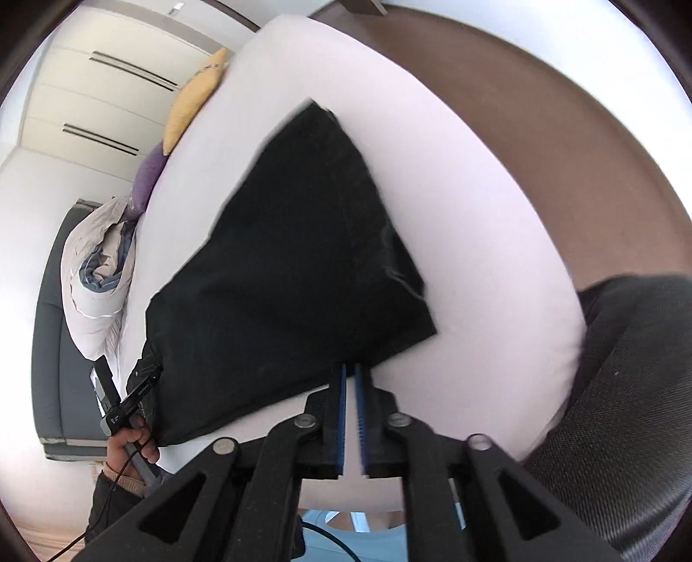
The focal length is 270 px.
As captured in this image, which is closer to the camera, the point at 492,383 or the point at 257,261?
the point at 492,383

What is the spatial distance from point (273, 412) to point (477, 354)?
5.58 inches

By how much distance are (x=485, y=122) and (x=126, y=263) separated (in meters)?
1.390

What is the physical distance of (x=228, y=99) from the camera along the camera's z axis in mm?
427

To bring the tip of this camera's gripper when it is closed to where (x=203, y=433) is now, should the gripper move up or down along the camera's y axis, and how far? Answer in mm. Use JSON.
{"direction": "down", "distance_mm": 107}

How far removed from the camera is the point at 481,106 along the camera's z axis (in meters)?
0.601

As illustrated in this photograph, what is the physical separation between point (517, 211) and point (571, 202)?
1.911 feet

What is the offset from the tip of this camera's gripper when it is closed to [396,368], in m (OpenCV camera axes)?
(0.025, -0.001, 0.013)

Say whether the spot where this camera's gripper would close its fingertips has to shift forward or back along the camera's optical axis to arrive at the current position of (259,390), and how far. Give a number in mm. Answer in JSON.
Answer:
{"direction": "forward", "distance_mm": 50}

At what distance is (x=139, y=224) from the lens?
958mm

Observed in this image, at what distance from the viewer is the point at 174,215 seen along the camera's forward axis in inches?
17.73

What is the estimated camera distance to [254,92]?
1.042ft

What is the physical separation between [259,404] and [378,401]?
12.2 centimetres

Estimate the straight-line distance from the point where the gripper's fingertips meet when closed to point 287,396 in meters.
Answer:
0.066

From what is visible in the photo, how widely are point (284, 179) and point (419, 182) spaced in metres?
0.100

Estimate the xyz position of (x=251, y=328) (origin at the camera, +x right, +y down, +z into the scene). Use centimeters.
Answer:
(-7.7, 2.1, 20.3)

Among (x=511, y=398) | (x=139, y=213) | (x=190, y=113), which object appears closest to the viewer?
(x=511, y=398)

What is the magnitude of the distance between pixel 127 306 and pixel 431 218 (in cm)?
113.9

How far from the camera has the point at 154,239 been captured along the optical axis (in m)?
0.582

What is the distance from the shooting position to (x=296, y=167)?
0.179 m

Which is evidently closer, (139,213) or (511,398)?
(511,398)

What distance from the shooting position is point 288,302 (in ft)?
0.592

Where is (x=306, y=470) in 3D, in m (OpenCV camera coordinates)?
(-0.012, 0.048, 0.066)

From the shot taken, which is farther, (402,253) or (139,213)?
(139,213)

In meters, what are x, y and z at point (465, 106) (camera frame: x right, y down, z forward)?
(0.371, -0.626, 0.633)

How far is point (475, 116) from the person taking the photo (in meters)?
0.611

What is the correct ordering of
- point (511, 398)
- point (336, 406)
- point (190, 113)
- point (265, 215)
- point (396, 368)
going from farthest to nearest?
point (190, 113) → point (265, 215) → point (396, 368) → point (511, 398) → point (336, 406)
